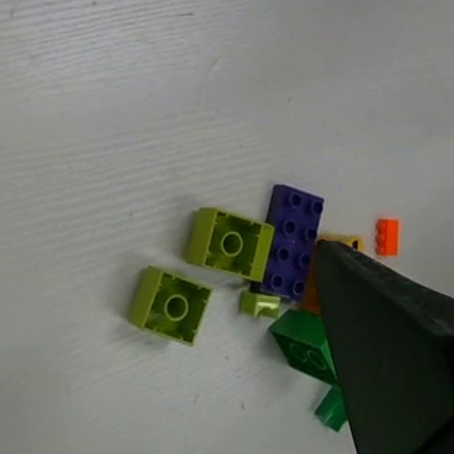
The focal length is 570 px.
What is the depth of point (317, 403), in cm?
35.3
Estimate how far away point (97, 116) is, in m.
0.296
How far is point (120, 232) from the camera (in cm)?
30.0
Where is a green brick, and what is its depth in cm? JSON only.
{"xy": [232, 244], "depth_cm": 31.0}
